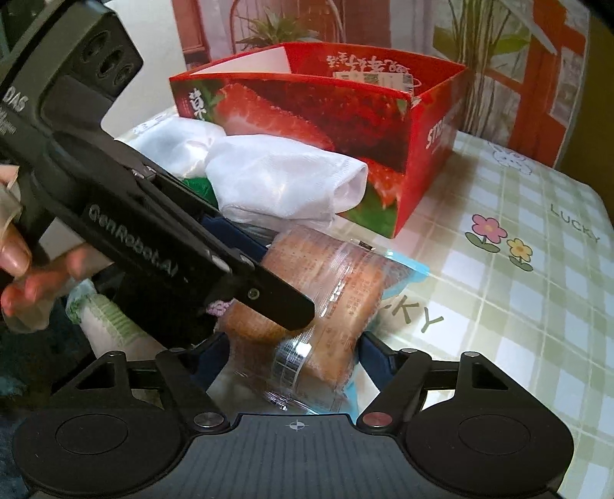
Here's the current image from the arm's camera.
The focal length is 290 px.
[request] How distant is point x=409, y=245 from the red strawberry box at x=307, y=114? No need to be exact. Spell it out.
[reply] Six inches
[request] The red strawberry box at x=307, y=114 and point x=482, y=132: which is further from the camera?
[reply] Point x=482, y=132
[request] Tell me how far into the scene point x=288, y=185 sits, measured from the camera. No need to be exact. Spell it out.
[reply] Seven inches
